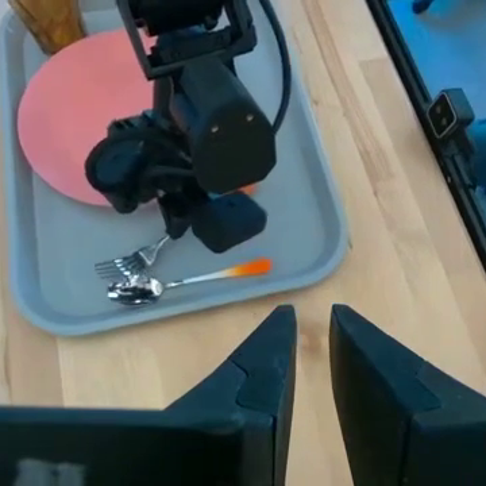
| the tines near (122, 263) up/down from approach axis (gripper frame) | down 12.2cm |
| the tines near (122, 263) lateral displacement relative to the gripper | left 17.2cm |
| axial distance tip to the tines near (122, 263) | 34.0cm |
